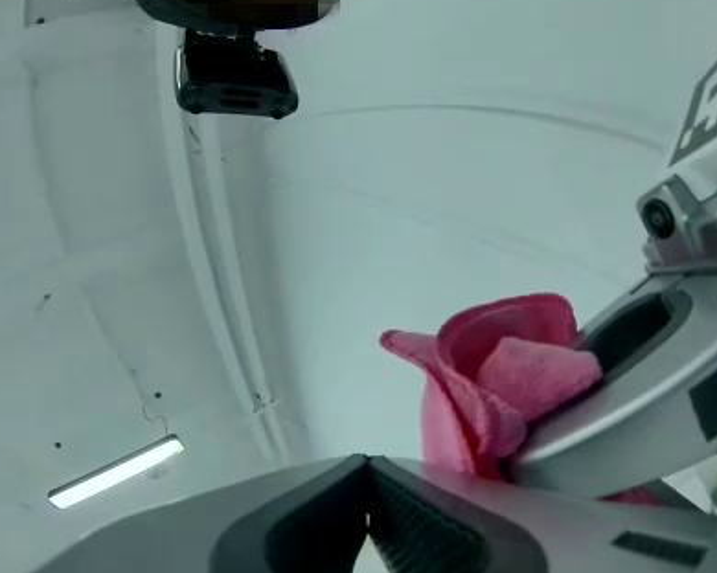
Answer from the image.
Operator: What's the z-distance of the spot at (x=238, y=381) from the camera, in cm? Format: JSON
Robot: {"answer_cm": 178.4}
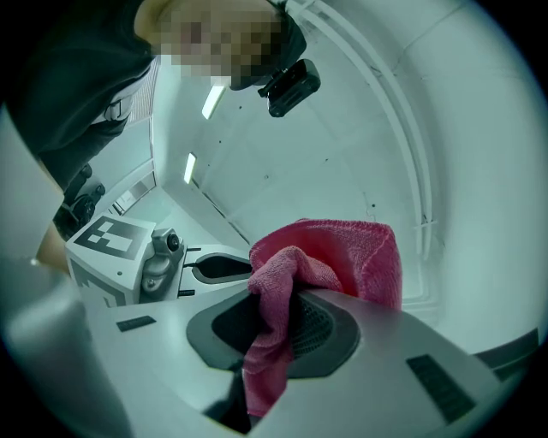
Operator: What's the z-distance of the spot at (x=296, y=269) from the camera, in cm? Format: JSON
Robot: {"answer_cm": 8.6}
